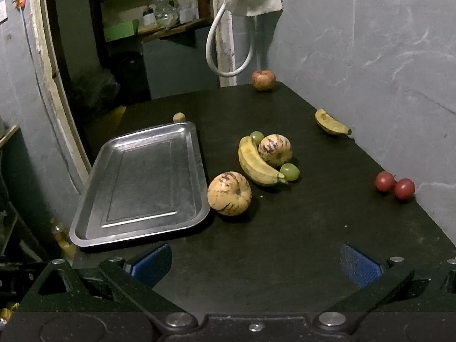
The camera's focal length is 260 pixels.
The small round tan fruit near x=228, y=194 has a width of 5.3 cm.
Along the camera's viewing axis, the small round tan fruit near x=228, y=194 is 30.3 cm out.
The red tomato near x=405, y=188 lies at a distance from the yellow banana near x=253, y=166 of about 21.6 cm.
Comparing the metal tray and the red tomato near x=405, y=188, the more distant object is the metal tray.
